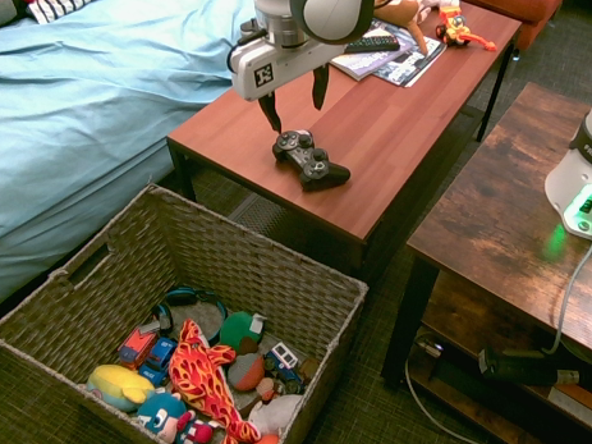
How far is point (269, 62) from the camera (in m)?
0.73
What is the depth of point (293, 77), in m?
0.78
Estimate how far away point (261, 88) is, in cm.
74.2
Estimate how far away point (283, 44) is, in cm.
70.8
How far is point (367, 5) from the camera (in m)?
0.57
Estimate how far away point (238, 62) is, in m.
0.70
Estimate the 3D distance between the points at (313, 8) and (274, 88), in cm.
21.7
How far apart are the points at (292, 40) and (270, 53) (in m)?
0.04
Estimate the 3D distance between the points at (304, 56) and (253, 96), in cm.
10.1
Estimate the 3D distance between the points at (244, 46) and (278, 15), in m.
0.06
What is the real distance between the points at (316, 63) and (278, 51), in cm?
8.5
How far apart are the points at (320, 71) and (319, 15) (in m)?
0.25
